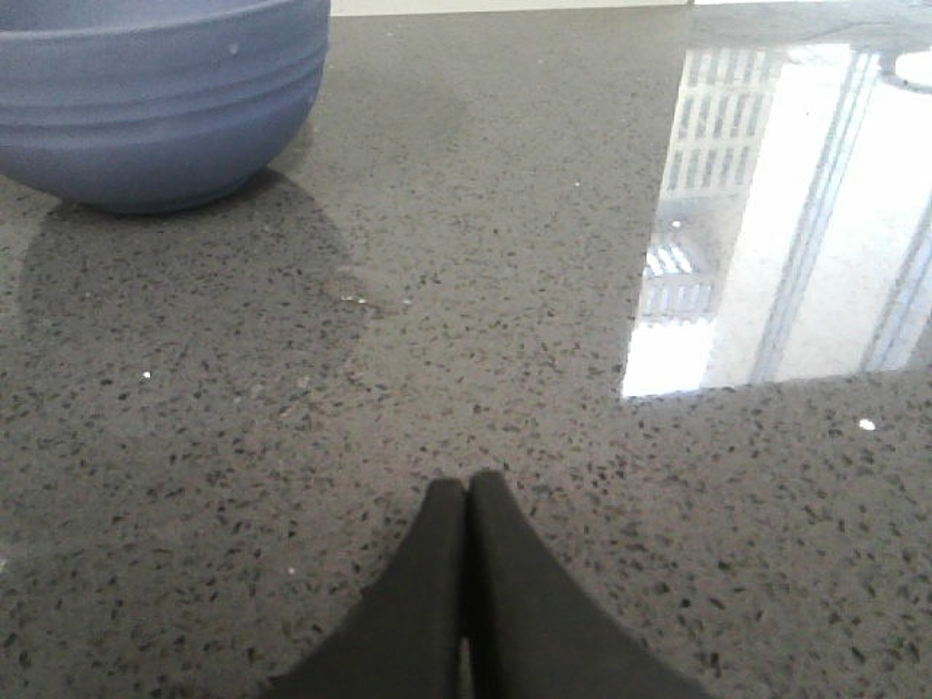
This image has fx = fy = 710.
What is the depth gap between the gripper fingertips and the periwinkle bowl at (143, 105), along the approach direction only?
130 millimetres
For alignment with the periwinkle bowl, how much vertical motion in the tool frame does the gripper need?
59 millimetres up
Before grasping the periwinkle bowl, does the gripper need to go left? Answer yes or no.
Yes
